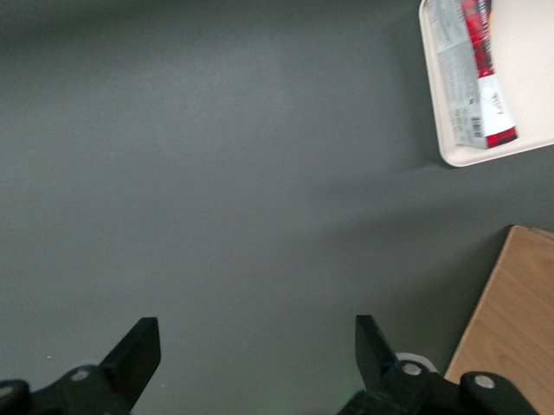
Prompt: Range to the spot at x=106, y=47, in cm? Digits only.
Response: 51.7

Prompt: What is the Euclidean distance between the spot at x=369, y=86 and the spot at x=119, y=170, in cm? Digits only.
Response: 43.0

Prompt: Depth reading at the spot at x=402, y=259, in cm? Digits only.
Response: 58.5

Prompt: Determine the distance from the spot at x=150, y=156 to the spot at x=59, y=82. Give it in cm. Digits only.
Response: 18.0

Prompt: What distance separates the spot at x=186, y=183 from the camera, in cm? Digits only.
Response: 56.7

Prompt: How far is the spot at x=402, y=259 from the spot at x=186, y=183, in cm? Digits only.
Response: 39.4

